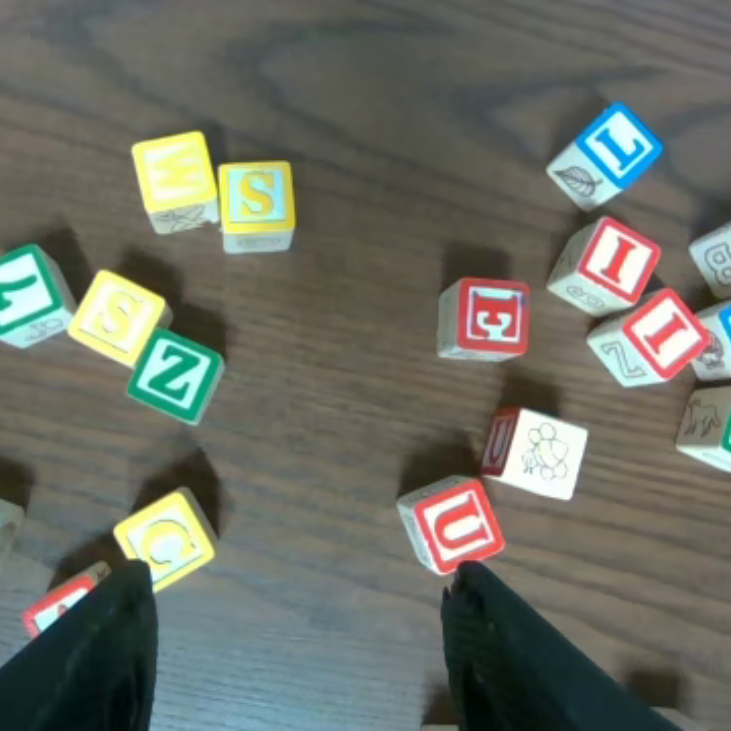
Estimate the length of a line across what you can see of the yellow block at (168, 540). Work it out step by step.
Physical size ≈ 3.0 cm
Edges: (148, 505), (186, 572)
Size in the image = √((186 - 148)² + (572 - 505)²) = 77 px
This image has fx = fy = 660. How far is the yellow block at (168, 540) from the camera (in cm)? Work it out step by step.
Distance from the camera = focal length × physical size / size in the image = 660 × 3.0 / 77 = 25.7 cm
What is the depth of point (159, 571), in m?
0.253
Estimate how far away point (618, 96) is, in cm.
32.1
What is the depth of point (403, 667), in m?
0.283
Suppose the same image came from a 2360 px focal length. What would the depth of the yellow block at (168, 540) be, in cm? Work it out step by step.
Distance from the camera = focal length × physical size / size in the image = 2360 × 3.0 / 77 = 91.9 cm
